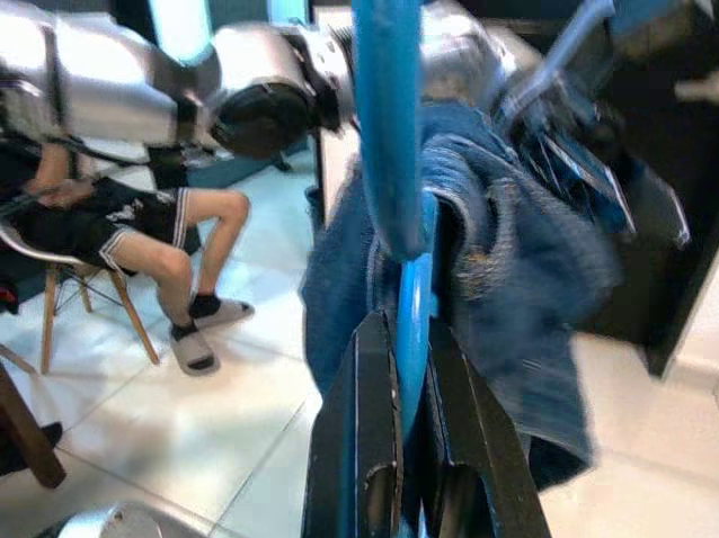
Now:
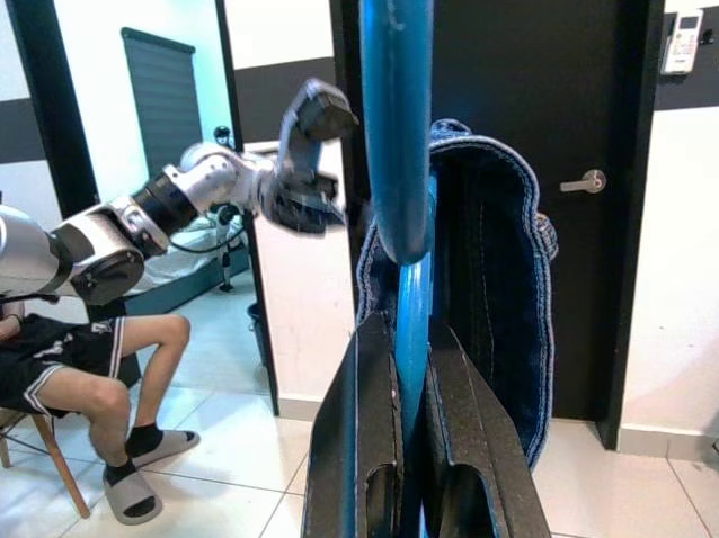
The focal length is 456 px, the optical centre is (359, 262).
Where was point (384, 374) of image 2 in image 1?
on the gripper
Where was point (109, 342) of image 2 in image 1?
[173, 212]
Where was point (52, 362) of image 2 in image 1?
[122, 225]
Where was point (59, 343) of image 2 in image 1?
[128, 208]
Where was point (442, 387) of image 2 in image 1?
on the gripper
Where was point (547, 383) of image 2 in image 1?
moved
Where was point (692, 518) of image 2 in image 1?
out of view
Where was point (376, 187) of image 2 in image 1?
on the gripper
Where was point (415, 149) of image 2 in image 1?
on the gripper
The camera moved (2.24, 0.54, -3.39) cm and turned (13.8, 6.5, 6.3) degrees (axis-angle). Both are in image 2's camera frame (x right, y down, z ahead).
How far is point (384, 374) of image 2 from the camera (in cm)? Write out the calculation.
In image 1: it moves with the camera, so can't triangulate
Depth ≈ 7.5 cm
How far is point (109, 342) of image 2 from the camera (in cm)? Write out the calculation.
In image 1: (173, 212)
Lens distortion: small
Corrected for the turn = (173, 212) rotated by (-13.8, -6.5, -6.3) degrees = (109, 348)
Disparity in y = 348 − 342 = 6 px, too small to triangulate
Depth ≈ 125.4 cm
